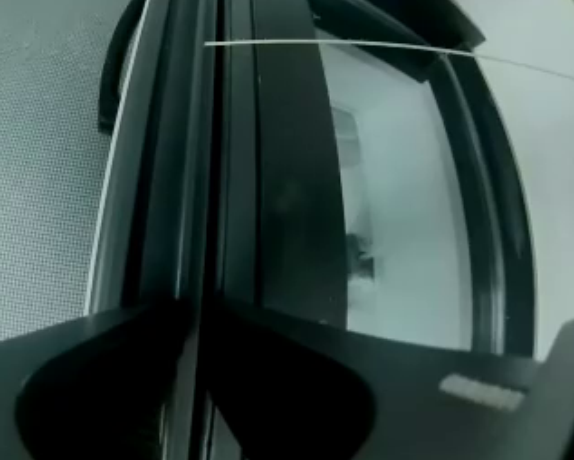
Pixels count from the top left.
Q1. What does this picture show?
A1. A close view from above a gripper's dark fingers shows long dark strips or rails, with a dark-framed, pale panel to the right and a grey textured surface to the left.

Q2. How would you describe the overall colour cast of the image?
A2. Cool, slightly greenish

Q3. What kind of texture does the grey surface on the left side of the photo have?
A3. It has a fine, regular pattern like a mesh or weave.

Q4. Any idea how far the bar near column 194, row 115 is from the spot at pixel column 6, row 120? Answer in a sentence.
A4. I get 155 mm.

